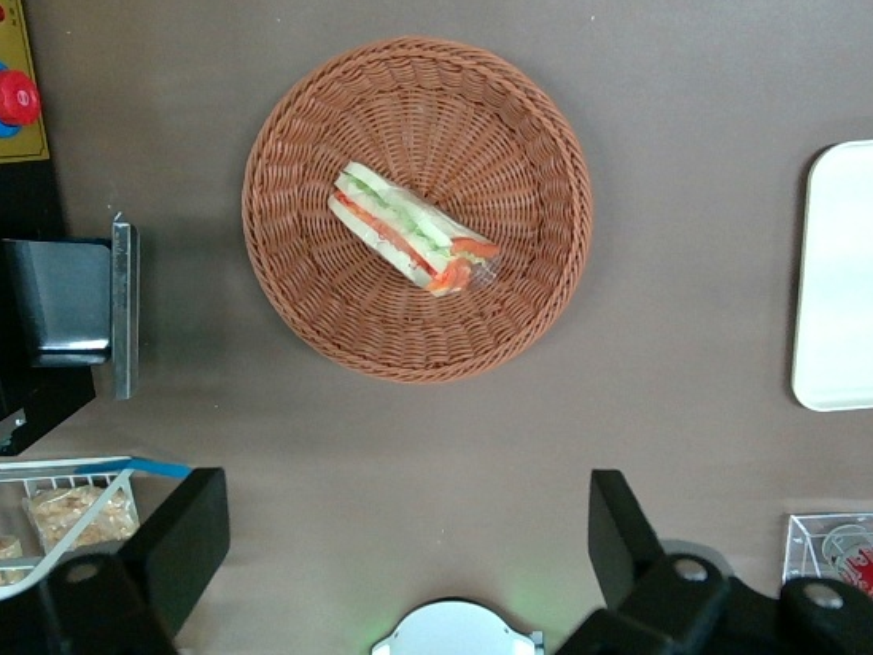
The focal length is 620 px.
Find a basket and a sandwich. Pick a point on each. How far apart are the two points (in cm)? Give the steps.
Basket: at (304, 115), depth ≈ 50.6 cm
Sandwich: at (411, 226), depth ≈ 47.2 cm
Offset across the image ≈ 13.1 cm
Depth offset = 50.6 − 47.2 = 3.4 cm
Distance = √(offset across the image² + depth offset²) = √(13.1² + 3.4²) = 13.5 cm
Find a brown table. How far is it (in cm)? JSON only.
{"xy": [710, 21], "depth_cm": 52.2}
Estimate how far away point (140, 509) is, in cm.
66.7
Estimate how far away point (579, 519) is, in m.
0.667
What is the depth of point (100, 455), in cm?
65.1
